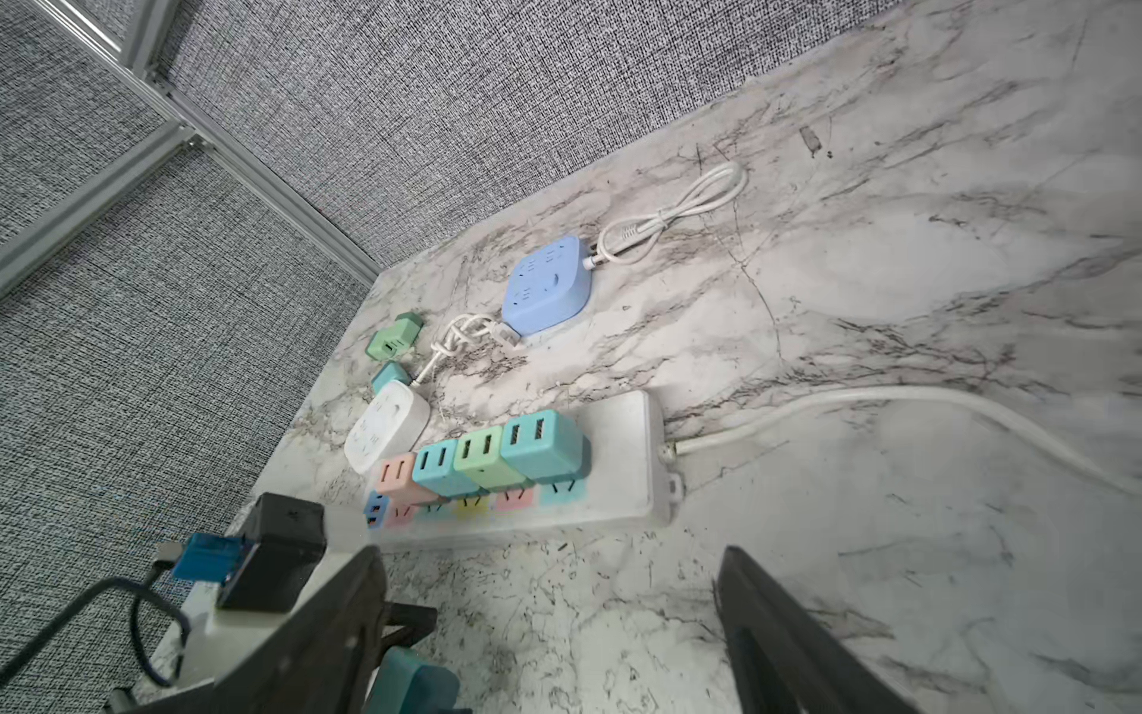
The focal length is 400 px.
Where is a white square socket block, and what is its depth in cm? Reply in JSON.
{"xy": [390, 425], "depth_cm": 45.2}
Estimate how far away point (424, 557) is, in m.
0.35
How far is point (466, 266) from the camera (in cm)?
65.8
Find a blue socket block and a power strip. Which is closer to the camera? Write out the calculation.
Blue socket block: pixel (549, 284), depth: about 41.1 cm
Power strip: pixel (628, 494), depth: about 23.4 cm
Comparison: 23.4 < 41.1
Answer: power strip
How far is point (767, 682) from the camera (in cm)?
7.9
